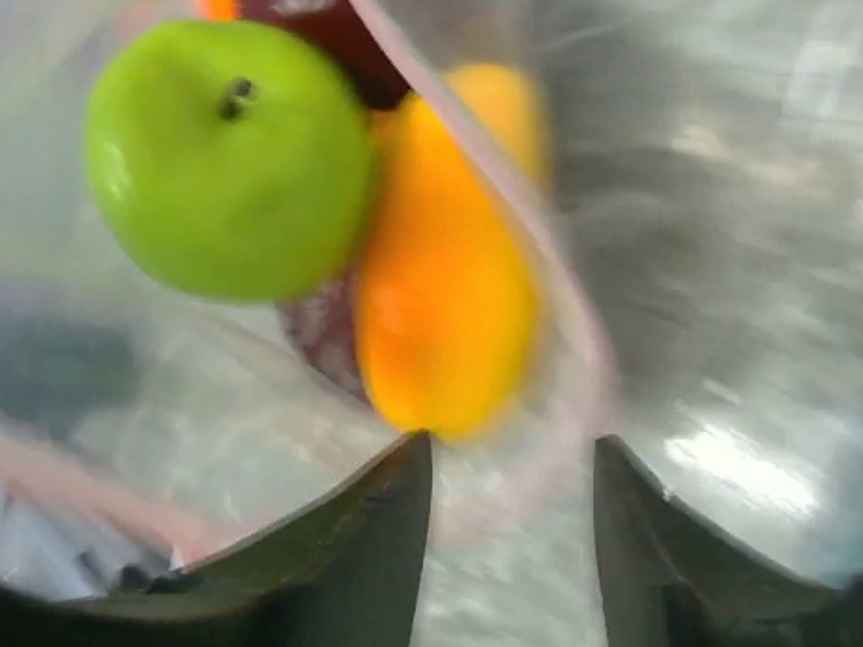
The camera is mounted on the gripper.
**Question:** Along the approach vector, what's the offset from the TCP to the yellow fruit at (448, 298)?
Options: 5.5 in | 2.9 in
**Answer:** 2.9 in

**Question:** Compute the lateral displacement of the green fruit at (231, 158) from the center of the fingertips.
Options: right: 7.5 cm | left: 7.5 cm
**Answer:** left: 7.5 cm

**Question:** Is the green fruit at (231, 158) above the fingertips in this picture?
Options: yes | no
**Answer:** yes

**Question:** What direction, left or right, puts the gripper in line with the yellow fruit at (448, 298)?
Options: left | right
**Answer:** left

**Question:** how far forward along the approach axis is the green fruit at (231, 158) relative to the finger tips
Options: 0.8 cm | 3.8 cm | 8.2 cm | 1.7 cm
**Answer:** 8.2 cm

